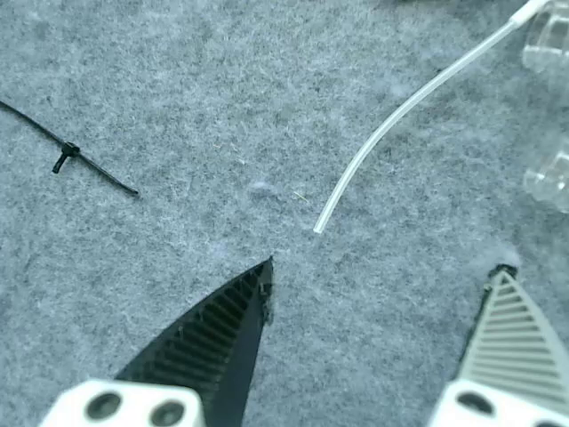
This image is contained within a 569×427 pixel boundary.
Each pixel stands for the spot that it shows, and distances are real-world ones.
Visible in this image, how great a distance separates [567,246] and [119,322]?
0.166 metres

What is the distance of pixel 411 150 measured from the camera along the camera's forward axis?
0.457ft

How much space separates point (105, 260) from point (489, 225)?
14.5 cm

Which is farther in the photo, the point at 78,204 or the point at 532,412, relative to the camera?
the point at 78,204

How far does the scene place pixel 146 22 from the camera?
0.513ft

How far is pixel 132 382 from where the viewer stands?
0.080m

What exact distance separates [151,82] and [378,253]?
108mm

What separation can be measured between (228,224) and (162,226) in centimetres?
2.7

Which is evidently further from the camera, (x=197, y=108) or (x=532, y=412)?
(x=197, y=108)

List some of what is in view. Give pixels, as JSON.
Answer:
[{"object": "thin clear dip tube", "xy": [400, 116]}]

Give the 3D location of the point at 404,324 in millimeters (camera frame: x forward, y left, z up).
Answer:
(142, -43, -39)

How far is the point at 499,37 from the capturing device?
12.8 cm

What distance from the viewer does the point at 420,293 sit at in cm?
14.1

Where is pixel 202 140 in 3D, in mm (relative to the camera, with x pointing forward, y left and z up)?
(154, 31, 28)

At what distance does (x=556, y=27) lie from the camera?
12.4cm

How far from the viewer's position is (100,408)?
0.075 metres

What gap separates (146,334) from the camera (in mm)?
162
